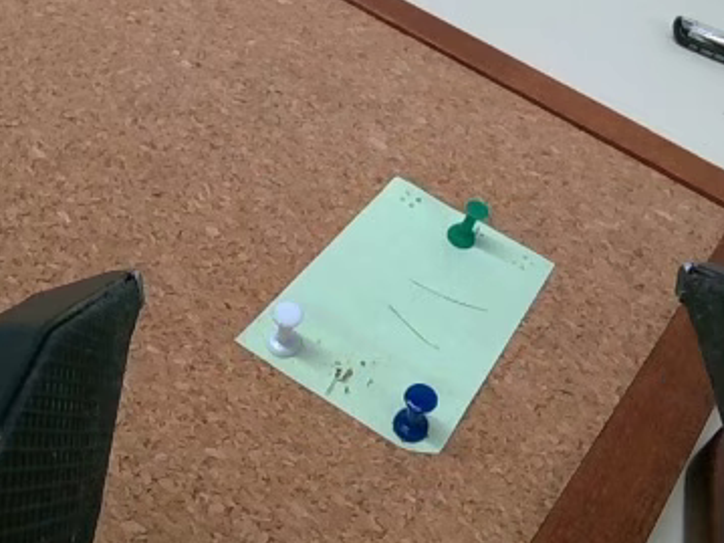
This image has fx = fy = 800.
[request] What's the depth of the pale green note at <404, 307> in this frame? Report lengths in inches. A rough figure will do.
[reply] 8 in
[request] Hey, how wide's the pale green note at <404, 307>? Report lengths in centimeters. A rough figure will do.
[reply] 5 cm
